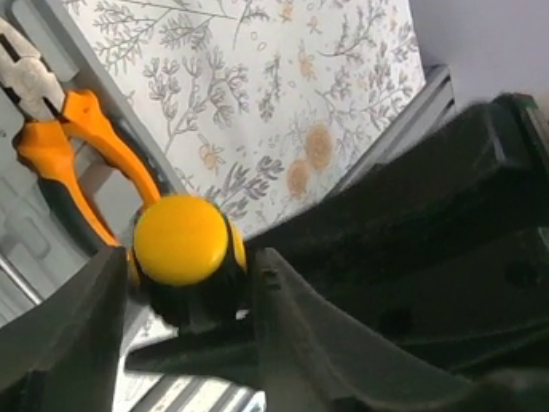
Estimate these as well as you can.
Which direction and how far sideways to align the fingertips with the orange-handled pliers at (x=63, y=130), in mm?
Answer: left 64 mm
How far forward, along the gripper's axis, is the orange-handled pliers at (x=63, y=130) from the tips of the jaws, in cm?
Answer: 13.4 cm
